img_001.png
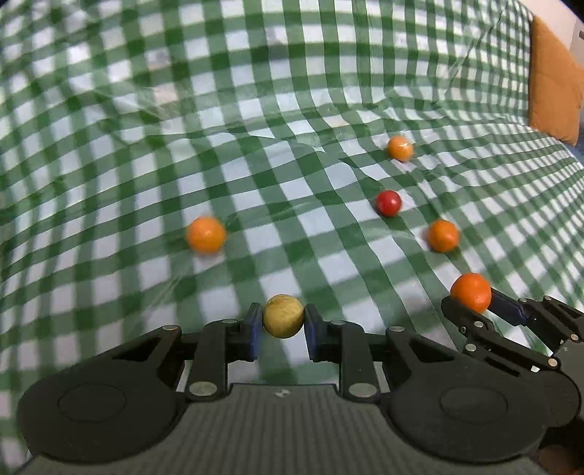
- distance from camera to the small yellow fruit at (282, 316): 13 centimetres.
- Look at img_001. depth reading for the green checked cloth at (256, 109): 37 centimetres.
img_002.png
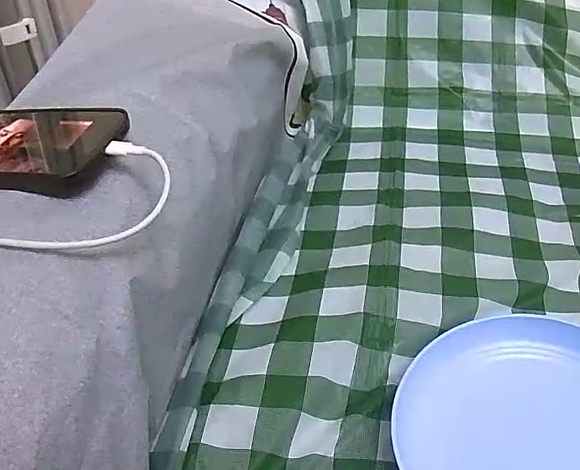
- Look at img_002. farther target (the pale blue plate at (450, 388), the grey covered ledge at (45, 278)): The pale blue plate.
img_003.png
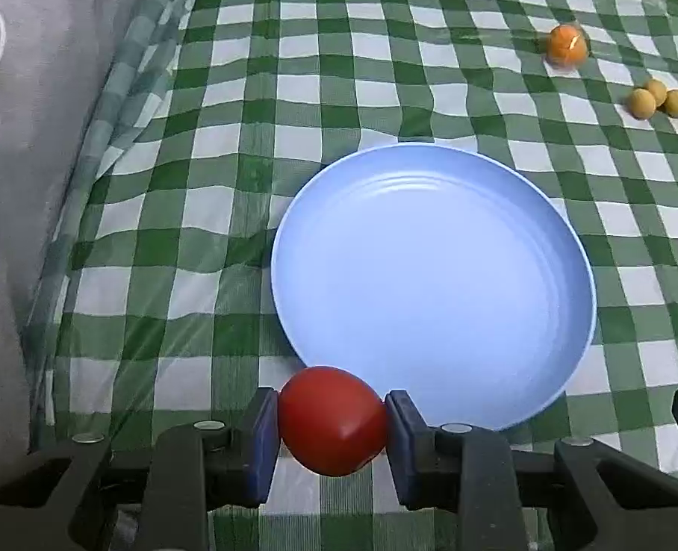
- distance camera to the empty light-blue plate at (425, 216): 35 centimetres.
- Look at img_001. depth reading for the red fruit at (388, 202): 29 centimetres.
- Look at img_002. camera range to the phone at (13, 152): 35 centimetres.
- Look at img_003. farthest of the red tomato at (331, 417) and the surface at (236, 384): The surface at (236, 384).
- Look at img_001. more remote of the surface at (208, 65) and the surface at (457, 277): The surface at (208, 65).
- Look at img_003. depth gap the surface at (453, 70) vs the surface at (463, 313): 11 centimetres.
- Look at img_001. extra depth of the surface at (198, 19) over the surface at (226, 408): 22 centimetres.
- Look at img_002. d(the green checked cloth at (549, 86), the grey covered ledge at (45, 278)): 56 centimetres.
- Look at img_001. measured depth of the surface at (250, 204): 30 centimetres.
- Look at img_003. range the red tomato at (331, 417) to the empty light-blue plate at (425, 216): 24 centimetres.
